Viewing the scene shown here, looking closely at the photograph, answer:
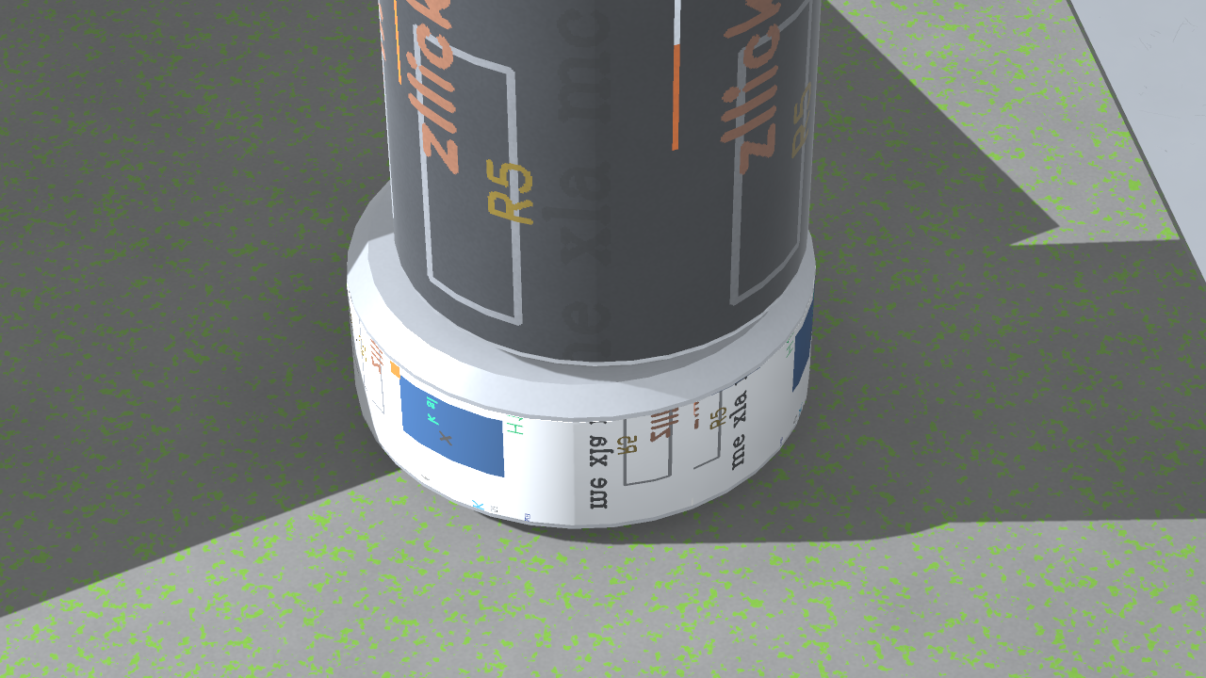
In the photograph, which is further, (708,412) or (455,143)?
(708,412)

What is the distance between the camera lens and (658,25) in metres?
0.447

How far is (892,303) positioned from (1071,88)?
0.267 feet

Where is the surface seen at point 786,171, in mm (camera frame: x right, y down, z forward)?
(31, -28, 486)

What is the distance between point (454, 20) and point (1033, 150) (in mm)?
184

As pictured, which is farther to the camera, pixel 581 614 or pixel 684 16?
pixel 581 614

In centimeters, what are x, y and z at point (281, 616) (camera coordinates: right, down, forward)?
(-5.6, 4.8, 50.3)

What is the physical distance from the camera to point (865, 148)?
600mm

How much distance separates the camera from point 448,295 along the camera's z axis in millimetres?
496

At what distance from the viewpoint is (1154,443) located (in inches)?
21.05

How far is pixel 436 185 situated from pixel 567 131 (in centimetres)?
3.2

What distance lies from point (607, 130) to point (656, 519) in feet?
0.282

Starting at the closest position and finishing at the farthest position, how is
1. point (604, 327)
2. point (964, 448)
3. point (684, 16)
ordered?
point (684, 16)
point (604, 327)
point (964, 448)

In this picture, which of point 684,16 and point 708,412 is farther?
point 708,412

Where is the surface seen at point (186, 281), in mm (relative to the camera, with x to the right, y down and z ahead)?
(-82, -11, 570)

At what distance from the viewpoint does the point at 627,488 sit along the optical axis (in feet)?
1.666

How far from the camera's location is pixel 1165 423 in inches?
21.21

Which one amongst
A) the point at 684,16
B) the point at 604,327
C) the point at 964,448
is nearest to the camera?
the point at 684,16

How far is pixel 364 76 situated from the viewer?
62.0 centimetres

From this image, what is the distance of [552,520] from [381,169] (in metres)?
0.113

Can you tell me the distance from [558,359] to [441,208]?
33 mm

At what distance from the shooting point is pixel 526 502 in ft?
1.674

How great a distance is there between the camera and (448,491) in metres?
0.517
